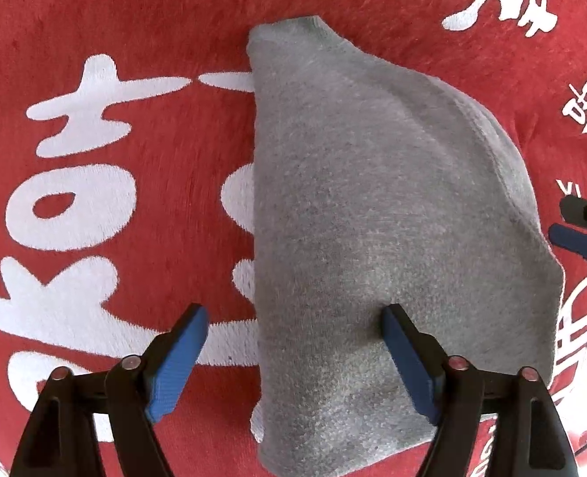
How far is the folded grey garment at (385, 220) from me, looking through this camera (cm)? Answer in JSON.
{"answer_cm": 11.7}
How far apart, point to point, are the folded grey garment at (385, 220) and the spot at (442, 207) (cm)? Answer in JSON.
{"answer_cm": 4.0}
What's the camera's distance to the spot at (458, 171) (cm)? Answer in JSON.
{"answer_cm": 13.7}
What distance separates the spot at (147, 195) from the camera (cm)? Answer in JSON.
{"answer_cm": 15.4}
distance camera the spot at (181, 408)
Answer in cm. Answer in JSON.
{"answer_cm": 12.7}
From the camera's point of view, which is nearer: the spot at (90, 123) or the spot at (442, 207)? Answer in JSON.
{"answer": "spot at (442, 207)"}
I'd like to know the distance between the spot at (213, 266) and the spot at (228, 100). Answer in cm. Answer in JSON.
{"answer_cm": 11.9}
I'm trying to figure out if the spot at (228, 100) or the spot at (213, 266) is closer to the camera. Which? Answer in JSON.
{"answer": "spot at (213, 266)"}
